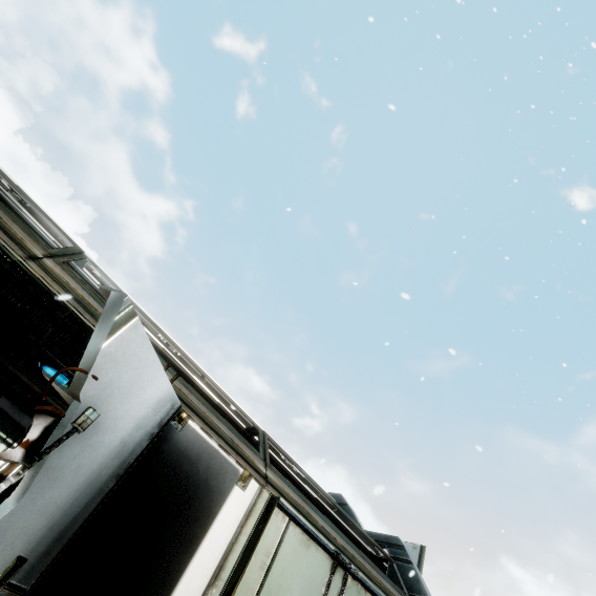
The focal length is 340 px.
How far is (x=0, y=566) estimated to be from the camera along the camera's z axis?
2242 mm

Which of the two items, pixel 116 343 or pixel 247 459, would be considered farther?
pixel 247 459

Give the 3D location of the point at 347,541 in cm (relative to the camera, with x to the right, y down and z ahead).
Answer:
(72, 354, 502)

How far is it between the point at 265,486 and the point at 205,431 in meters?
1.10

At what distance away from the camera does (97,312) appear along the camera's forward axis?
3699 millimetres

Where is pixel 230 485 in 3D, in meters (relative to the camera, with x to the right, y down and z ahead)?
(-0.73, 2.00, 3.68)

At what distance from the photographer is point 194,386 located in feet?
17.8

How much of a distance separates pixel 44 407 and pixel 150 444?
1242 mm

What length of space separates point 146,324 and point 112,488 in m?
3.68

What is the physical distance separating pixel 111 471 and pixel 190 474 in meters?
0.81

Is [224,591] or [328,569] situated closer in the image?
[224,591]

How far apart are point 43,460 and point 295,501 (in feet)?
10.4

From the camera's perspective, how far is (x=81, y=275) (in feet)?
15.9

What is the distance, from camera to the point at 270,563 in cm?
355

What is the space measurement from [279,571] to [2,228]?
446 centimetres

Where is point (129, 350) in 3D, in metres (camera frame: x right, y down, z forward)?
(-1.36, 0.43, 2.74)

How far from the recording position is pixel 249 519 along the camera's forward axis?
12.1 ft

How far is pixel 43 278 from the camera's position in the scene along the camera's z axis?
10.9 ft

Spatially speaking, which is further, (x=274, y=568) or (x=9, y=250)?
(x=274, y=568)

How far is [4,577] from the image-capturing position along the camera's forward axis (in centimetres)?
229

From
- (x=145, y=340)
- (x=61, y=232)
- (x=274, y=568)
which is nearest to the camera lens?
(x=145, y=340)

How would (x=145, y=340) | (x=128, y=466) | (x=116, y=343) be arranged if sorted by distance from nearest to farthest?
(x=116, y=343) → (x=145, y=340) → (x=128, y=466)

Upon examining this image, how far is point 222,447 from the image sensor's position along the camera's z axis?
12.9 feet
